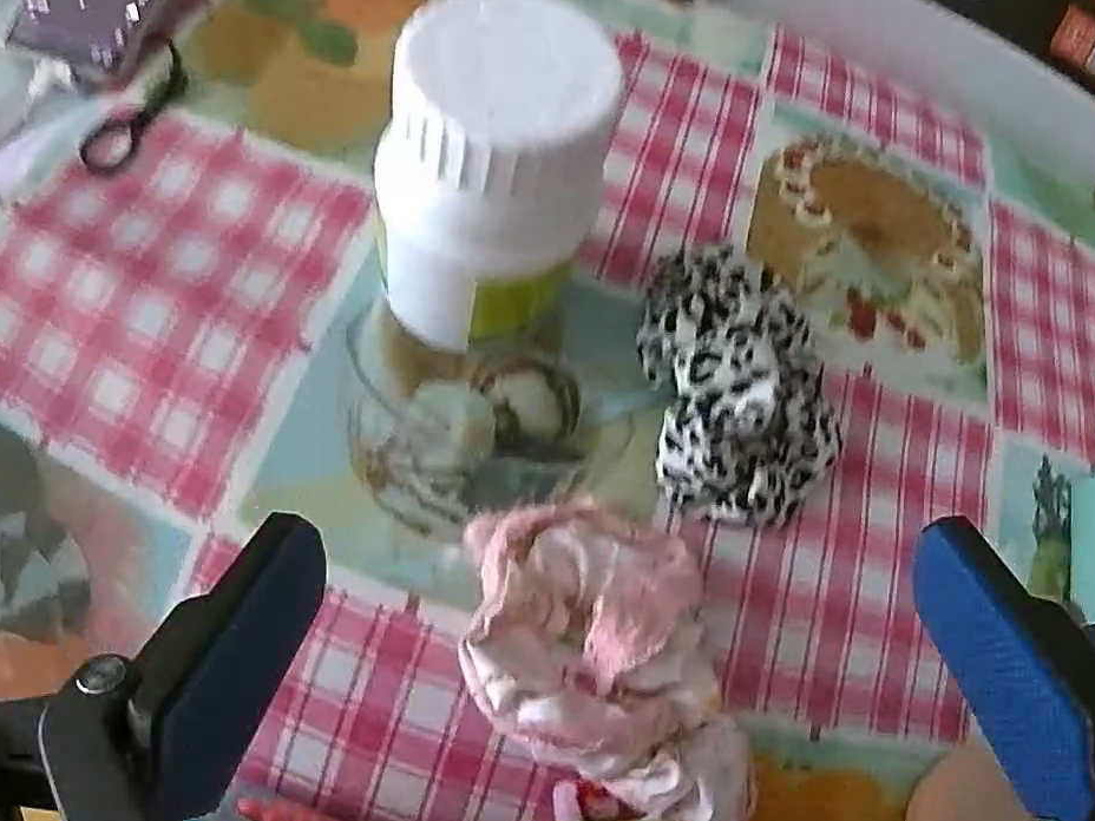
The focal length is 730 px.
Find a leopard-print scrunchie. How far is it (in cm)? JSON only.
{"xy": [742, 382], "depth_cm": 19.9}
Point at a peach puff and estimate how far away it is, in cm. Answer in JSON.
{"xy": [966, 813], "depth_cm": 16.3}
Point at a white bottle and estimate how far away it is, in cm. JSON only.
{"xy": [500, 170], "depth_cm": 14.1}
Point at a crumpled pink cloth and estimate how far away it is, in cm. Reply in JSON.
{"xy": [595, 630], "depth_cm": 15.8}
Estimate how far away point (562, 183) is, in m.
0.15
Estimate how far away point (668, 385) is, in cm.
22.9
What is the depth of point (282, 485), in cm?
18.5
